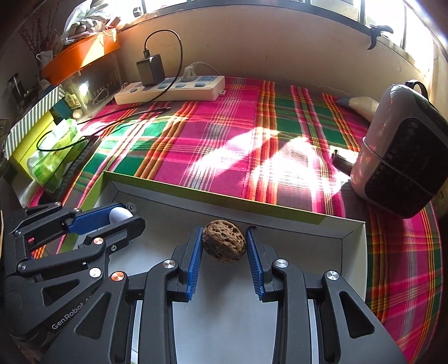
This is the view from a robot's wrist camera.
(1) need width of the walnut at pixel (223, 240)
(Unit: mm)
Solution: The walnut at pixel (223, 240) is roughly 31 millimeters across.
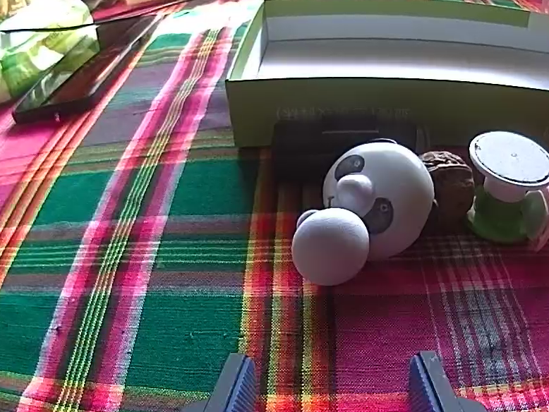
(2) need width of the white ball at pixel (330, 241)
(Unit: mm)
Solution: The white ball at pixel (330, 241) is roughly 24 millimeters across.
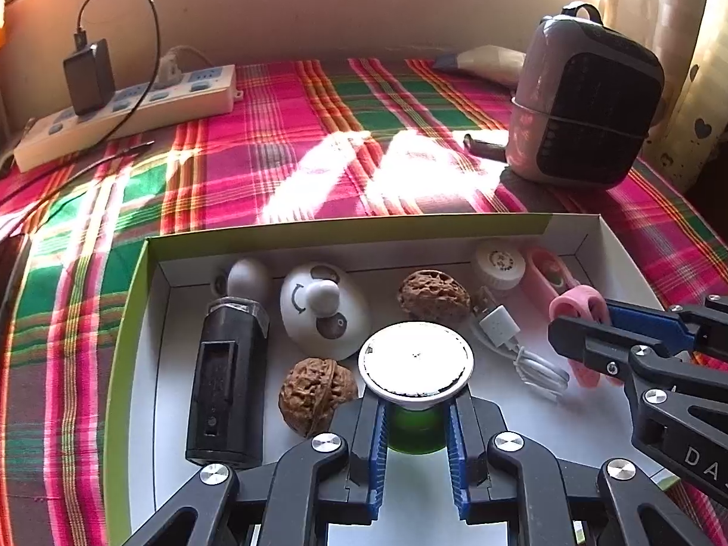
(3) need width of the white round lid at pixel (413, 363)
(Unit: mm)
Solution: The white round lid at pixel (413, 363) is roughly 32 millimeters across.
